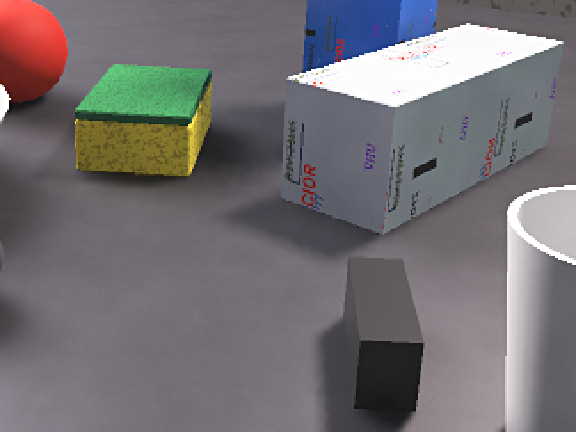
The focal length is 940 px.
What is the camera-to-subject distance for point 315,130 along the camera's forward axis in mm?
504

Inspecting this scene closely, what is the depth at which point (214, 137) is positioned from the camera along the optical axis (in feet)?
2.049

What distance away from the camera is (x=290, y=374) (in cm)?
37.4

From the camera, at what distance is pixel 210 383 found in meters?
0.365
